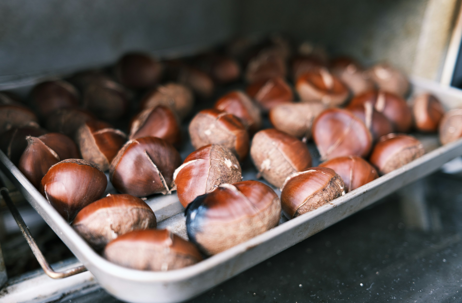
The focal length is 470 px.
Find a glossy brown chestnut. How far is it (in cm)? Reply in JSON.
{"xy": [152, 251], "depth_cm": 15.7}
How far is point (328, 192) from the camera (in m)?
0.199
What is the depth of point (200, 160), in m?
0.209
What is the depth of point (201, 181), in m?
0.201
